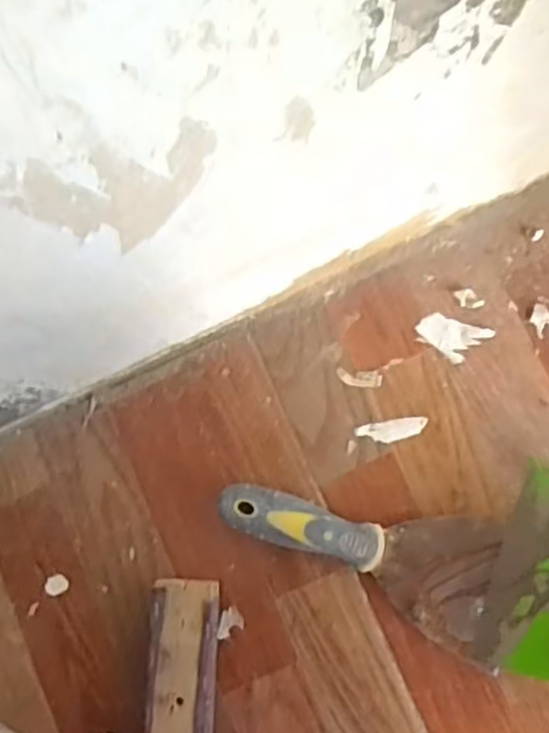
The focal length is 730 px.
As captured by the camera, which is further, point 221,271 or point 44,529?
point 44,529

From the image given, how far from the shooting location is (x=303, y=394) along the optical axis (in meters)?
0.511

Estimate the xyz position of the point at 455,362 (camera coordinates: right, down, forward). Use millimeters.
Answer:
(124, -2, 490)

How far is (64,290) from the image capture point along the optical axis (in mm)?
402

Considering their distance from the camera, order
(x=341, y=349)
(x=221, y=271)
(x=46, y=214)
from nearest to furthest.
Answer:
(x=46, y=214) < (x=221, y=271) < (x=341, y=349)

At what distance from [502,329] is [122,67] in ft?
1.002

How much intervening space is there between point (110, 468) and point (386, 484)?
0.196 meters

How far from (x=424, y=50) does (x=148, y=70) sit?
0.123m

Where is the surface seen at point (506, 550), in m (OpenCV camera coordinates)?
(0.147, 0.117, 0.442)

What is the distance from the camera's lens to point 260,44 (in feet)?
0.955

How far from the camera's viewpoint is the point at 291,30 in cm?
29.1

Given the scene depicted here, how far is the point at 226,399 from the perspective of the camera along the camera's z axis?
20.63 inches

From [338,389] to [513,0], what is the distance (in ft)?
0.852

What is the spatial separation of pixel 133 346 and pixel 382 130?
0.222 m

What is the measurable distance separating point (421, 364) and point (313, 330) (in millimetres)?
80

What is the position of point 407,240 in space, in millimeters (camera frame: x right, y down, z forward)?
(93, -85, 507)

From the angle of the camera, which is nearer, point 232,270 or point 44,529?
point 232,270

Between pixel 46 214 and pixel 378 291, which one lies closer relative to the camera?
pixel 46 214

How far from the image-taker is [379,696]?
0.459m

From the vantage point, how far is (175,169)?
1.125ft

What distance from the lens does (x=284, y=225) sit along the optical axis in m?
0.438

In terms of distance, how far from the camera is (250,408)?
518 mm

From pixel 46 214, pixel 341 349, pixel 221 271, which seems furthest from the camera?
pixel 341 349
